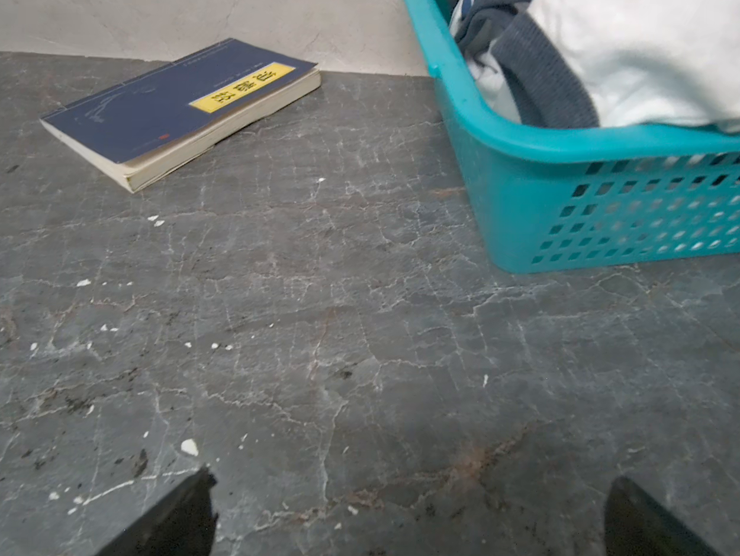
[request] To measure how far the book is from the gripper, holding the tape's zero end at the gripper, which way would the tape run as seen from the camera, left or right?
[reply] left
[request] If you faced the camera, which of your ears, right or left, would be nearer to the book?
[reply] right
